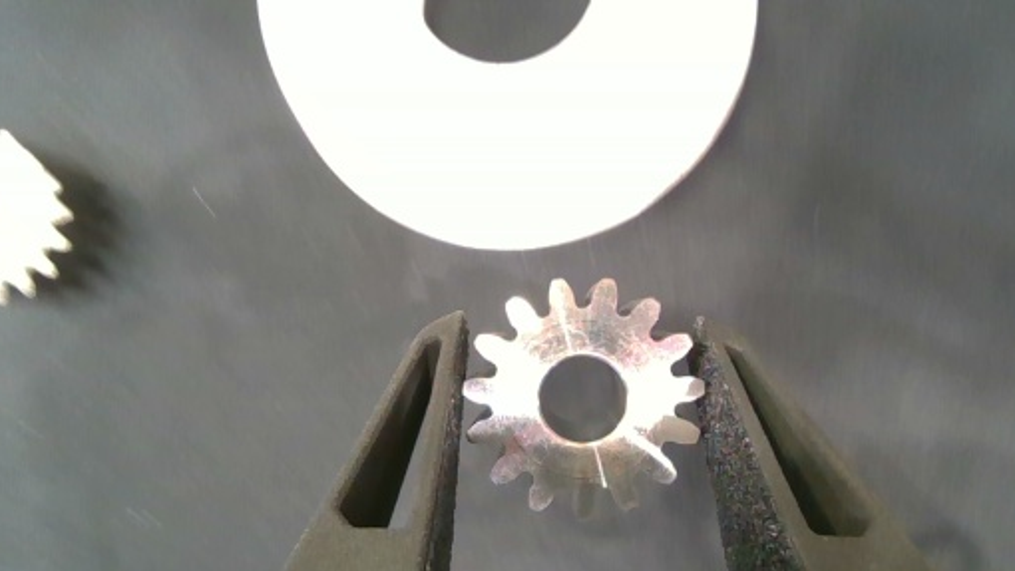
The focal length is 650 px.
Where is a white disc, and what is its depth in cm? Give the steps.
Position in the image: (508, 156)
Endpoints: (301, 124), (723, 124)
Size in the image = 723 - 301 = 422 px
True size ≈ 12.0 cm
Depth = focal length * true size / size in the image = 650 * 12.0 / 422 = 18.5 cm
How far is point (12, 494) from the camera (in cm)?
19.6
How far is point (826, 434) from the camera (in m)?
0.187
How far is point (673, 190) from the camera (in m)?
0.188
